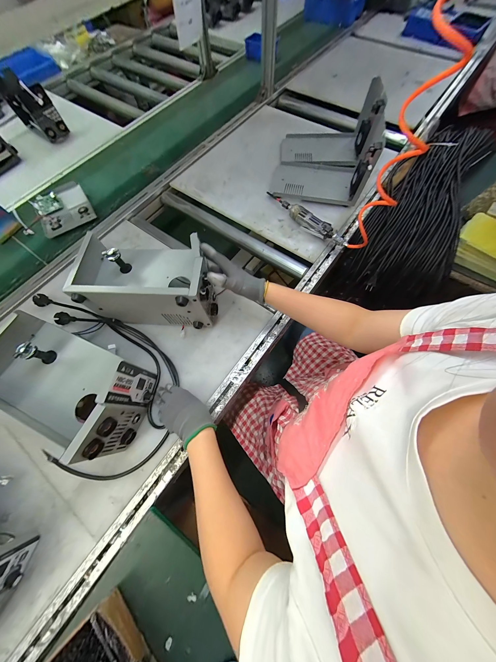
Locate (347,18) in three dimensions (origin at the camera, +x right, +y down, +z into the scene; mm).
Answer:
(493, -1551, 1082)

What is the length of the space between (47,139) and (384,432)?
136.9cm

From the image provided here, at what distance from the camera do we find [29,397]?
1.407ft

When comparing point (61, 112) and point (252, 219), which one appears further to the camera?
point (61, 112)

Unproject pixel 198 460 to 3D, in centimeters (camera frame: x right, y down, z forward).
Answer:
(-8.4, 21.8, 36.8)

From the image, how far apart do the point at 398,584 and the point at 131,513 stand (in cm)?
47.9

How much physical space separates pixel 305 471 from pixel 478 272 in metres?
0.731

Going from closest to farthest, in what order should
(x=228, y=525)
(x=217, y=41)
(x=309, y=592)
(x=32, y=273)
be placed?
1. (x=309, y=592)
2. (x=228, y=525)
3. (x=32, y=273)
4. (x=217, y=41)

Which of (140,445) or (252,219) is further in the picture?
(252,219)

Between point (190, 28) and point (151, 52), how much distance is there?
0.988 m

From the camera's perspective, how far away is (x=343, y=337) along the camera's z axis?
1.383ft

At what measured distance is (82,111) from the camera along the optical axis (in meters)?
0.867

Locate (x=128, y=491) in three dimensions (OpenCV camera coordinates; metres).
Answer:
(-0.242, 0.323, 0.440)

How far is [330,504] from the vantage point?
0.191 m

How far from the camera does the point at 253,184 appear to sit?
735 mm

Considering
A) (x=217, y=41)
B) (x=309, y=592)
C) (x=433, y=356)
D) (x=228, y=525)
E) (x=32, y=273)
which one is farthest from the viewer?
(x=217, y=41)

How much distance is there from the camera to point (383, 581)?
13.3 centimetres

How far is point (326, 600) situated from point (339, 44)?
1816mm

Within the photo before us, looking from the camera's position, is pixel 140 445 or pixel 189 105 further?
pixel 189 105

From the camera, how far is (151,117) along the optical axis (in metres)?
0.871

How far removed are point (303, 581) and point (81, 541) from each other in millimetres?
485

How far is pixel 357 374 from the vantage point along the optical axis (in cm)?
28.2

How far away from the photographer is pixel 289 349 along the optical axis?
0.876m
